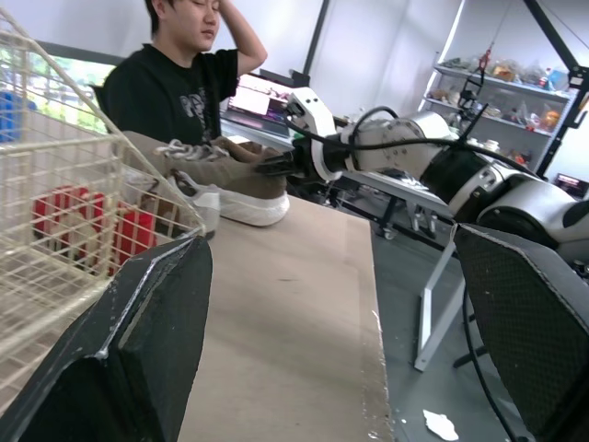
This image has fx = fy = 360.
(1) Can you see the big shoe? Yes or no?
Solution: Yes
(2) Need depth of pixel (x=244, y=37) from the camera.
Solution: About 96.4 centimetres from the camera.
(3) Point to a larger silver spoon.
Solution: This image doesn't seem to have a larger silver spoon in it.
